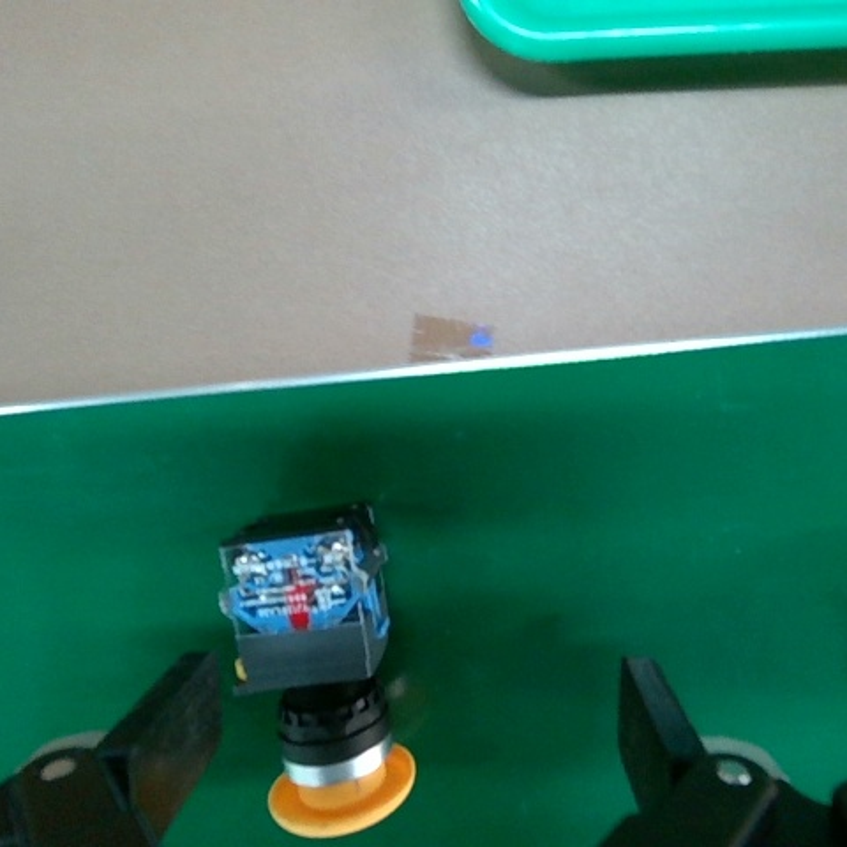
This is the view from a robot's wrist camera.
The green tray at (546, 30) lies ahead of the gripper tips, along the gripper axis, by 7cm.
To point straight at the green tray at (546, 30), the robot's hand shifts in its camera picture up.
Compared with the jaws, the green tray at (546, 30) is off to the right.
